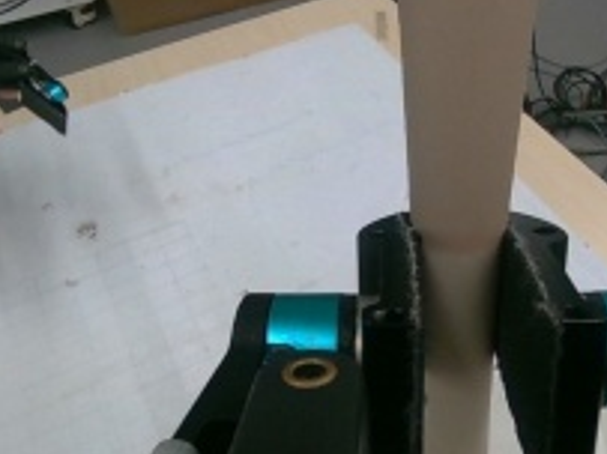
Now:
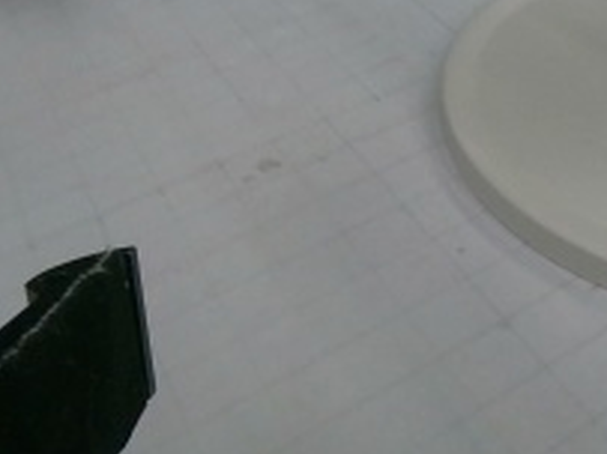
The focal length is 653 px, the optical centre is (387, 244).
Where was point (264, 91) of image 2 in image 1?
[170, 412]
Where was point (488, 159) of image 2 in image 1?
out of view
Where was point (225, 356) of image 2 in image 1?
out of view
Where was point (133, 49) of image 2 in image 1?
[88, 358]
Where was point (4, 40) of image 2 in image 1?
[0, 338]
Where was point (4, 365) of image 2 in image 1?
on the gripper
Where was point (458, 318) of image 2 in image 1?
out of view
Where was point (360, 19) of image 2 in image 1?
hidden
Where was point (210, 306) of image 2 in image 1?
out of view
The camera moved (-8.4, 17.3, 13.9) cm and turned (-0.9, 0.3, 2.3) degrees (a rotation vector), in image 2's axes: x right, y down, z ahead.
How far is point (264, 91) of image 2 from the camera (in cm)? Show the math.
Match in image 1: (170, 412)
Lens distortion: small
Corrected for the turn = (170, 412) rotated by (0.9, -0.3, -2.3) degrees = (174, 410)
Parallax in y = 410 - 91 = 319 px
Pixels from centre = 410 - 244 = 166 px
Depth = (focal length * move down - pixels from centre * move ahead) / parallax = (653 * 17.3 - 166 * 13.9) / 319 = (11296.9 - 2307.4) / 319 = 8989.5 / 319 = 28.2 cm
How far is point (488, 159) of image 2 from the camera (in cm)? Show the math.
Match in image 1: out of view, so can't triangulate
Depth ~ 22.7 cm
